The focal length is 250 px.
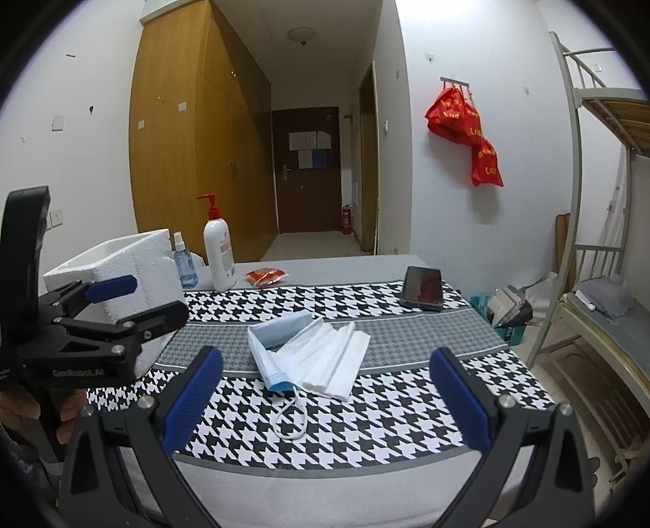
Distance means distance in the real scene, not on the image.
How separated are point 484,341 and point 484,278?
148.5cm

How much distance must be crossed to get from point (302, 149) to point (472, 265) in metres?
3.12

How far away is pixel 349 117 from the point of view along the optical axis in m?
3.11

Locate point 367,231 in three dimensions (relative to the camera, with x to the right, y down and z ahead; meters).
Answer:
(0.509, -0.542, 2.927)

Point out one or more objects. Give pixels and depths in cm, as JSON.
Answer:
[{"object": "black-and-white houndstooth cloth", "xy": [345, 423], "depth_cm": 21.2}, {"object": "black phone", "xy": [423, 288], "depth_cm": 43.7}, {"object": "white foam box", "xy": [134, 264], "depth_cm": 25.4}]

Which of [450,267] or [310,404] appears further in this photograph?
[450,267]

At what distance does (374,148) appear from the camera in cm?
249.9

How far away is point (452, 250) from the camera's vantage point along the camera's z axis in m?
1.41

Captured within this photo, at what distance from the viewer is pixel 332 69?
8.842ft

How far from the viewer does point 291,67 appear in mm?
2549

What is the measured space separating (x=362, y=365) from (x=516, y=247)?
1.76 m

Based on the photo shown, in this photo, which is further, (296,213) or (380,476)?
(296,213)

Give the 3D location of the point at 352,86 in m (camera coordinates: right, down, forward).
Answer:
(0.378, -2.621, 2.683)

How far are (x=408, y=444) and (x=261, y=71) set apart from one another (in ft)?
12.66

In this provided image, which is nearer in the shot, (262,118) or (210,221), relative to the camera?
(210,221)

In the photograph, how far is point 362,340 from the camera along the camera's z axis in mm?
323

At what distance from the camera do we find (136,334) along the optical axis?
10.1cm

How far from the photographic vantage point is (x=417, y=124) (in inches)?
44.04
